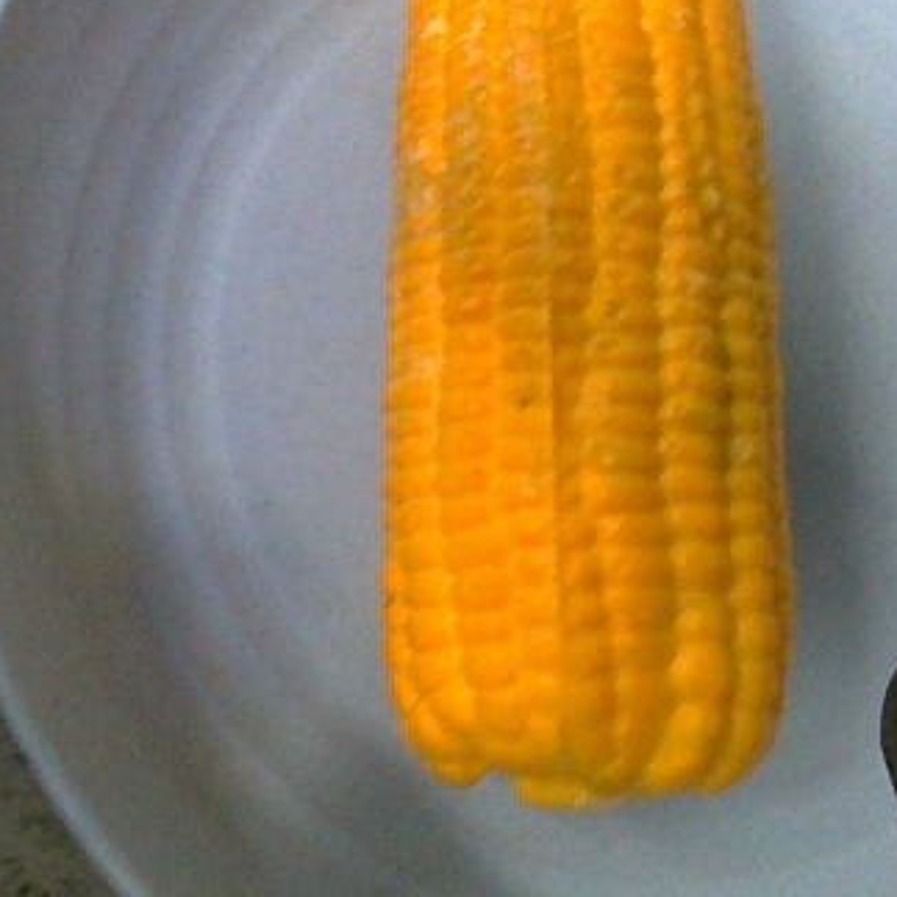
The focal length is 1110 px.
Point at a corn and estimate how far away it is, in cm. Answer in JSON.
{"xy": [587, 498], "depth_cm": 12.7}
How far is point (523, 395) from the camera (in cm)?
13.1
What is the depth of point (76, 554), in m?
0.149
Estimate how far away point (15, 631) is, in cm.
13.5
